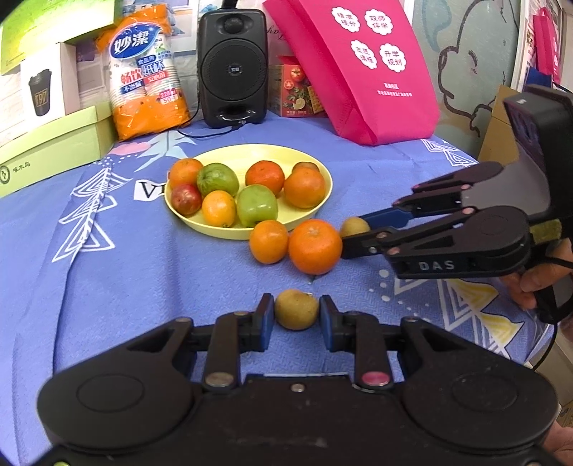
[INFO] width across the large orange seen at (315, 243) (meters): 0.039
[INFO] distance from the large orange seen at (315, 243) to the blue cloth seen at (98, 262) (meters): 0.194
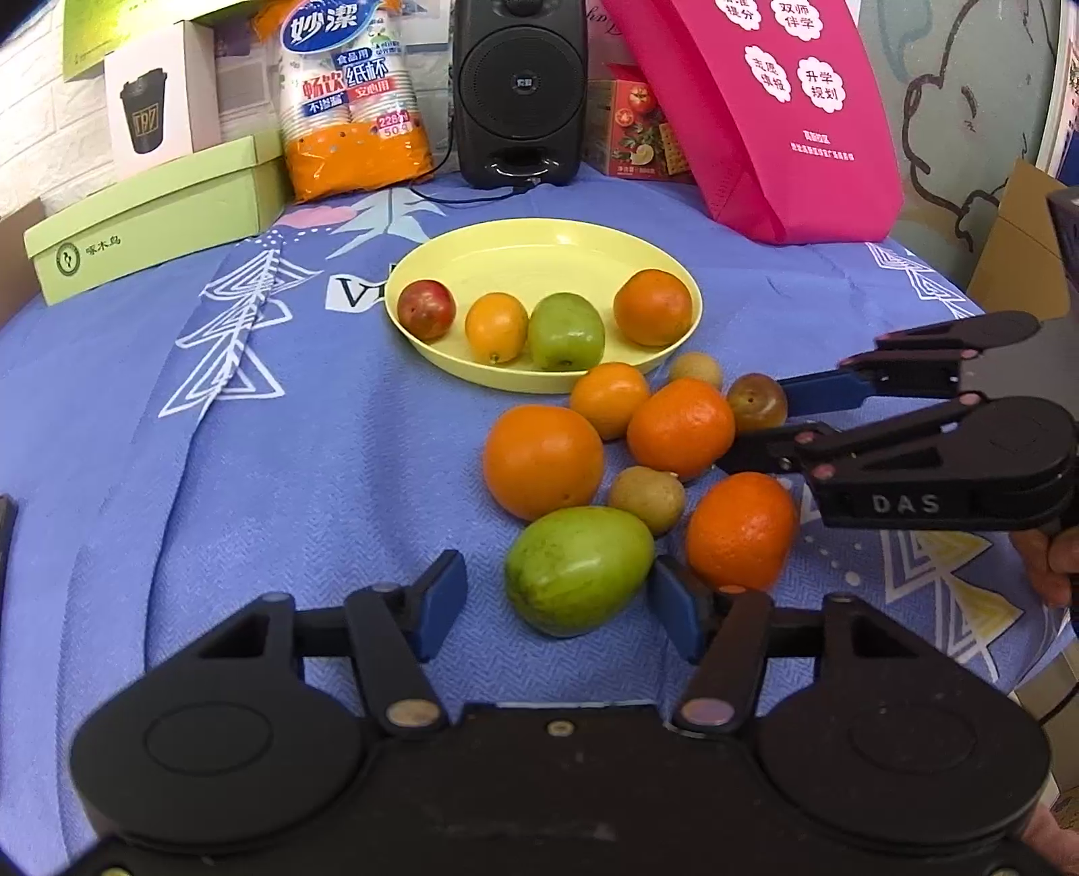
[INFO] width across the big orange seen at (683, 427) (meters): 0.041
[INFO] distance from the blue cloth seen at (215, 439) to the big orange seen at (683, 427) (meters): 0.212
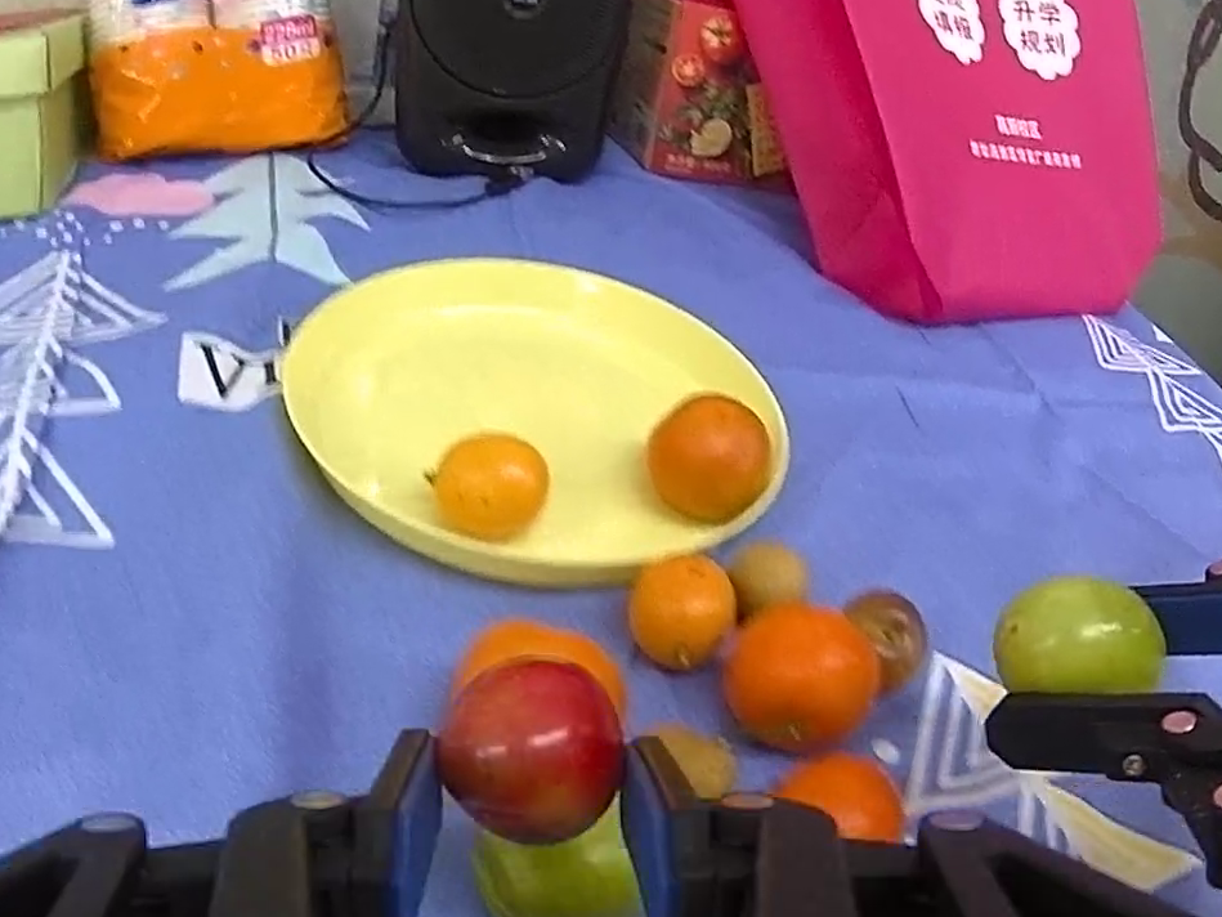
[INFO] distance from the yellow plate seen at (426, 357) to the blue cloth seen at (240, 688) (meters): 0.182
